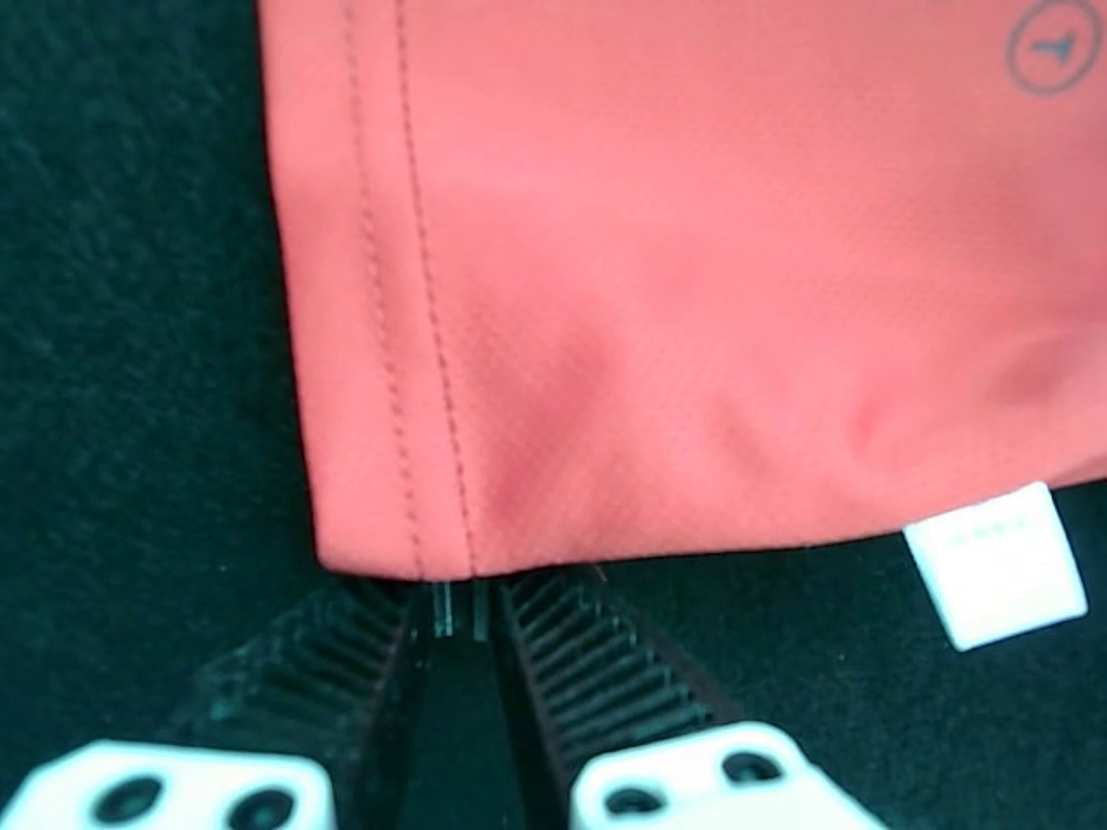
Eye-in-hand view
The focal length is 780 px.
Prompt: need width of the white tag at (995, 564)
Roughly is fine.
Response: 1 in.

